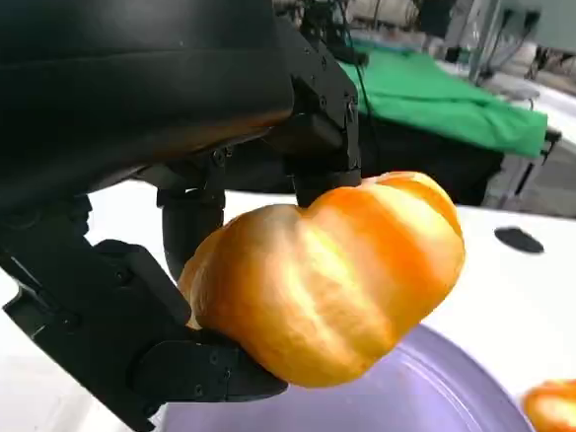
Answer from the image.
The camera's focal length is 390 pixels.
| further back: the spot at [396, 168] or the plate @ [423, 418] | The spot at [396, 168] |
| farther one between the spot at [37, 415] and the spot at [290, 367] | The spot at [37, 415] |
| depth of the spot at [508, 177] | 0.684 m |
